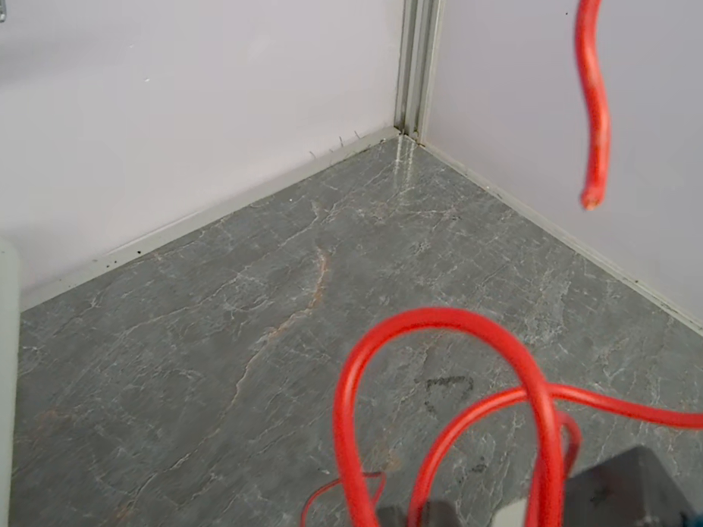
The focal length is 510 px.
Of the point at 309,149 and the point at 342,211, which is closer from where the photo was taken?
the point at 342,211

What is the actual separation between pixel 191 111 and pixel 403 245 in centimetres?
24.8

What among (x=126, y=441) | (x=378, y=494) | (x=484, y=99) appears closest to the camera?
(x=378, y=494)

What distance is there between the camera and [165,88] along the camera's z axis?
494 millimetres

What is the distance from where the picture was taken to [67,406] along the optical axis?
412 millimetres

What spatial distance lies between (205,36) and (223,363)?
285mm

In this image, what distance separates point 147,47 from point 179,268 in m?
0.19

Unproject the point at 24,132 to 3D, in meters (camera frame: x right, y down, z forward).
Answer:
(-0.261, -0.100, 0.440)

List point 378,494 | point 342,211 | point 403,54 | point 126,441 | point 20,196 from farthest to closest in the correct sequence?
point 403,54 → point 342,211 → point 20,196 → point 126,441 → point 378,494

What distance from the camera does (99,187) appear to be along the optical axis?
0.51 meters

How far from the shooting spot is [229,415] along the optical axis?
0.41 meters

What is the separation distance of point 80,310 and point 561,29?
53.1cm

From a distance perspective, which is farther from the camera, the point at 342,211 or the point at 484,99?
the point at 484,99

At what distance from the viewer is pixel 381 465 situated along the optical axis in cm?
38.1

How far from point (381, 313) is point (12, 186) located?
32.7 centimetres

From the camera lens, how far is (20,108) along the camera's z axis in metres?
0.43

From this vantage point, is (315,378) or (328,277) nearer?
(315,378)

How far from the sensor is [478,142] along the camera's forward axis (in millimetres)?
662

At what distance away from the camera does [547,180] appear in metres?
0.60

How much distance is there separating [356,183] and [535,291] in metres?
0.24

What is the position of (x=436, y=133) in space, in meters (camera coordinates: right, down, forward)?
(0.125, -0.175, 0.713)

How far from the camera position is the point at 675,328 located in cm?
46.8

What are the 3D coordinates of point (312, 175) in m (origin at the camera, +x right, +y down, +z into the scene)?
(-0.042, -0.099, 0.615)
